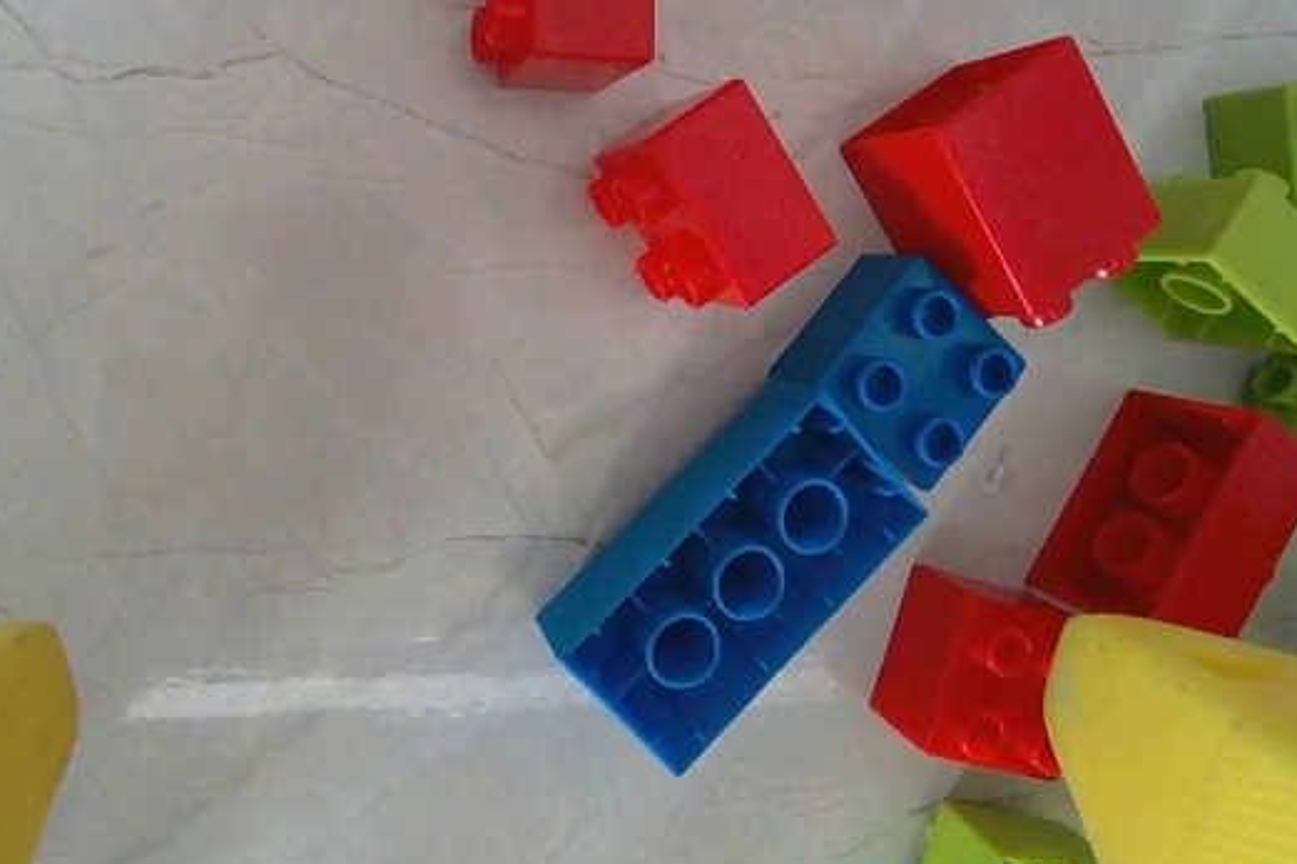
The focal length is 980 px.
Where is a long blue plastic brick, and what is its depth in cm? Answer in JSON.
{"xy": [777, 521], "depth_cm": 16.6}
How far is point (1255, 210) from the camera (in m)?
0.175
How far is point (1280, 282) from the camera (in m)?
0.177
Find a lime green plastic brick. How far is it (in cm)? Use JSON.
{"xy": [1238, 272], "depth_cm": 17.5}
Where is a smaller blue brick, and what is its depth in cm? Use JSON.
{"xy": [899, 349], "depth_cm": 17.5}
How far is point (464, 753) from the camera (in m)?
0.181
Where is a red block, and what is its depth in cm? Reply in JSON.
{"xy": [999, 175], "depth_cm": 16.3}
